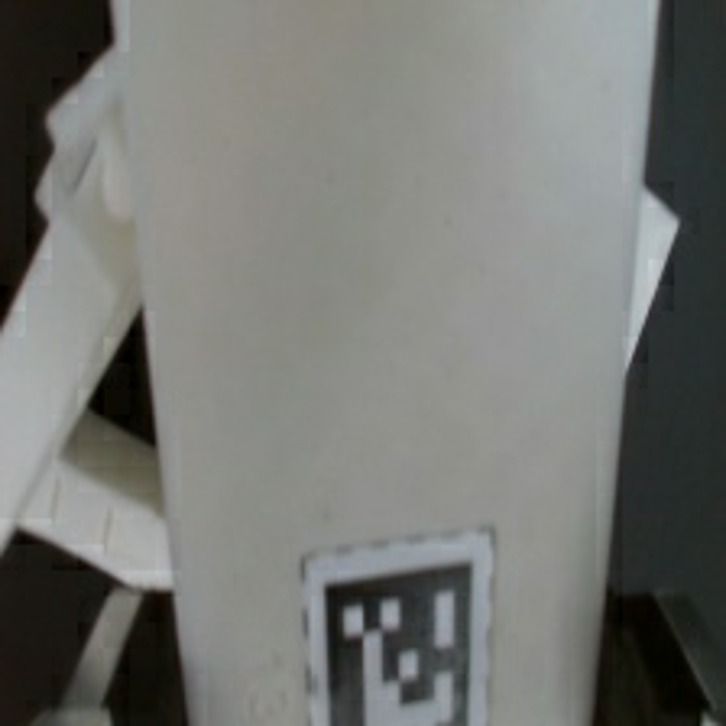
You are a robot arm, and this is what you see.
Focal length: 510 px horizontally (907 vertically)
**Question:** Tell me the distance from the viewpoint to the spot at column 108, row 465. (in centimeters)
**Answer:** 21.0 centimetres

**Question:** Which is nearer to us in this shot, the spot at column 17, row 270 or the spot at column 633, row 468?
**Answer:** the spot at column 17, row 270

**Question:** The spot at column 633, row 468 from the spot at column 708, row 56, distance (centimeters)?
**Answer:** 11.6 centimetres

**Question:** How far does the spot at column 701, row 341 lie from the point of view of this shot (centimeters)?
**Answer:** 26.0 centimetres

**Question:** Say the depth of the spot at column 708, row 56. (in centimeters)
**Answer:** 23.3 centimetres

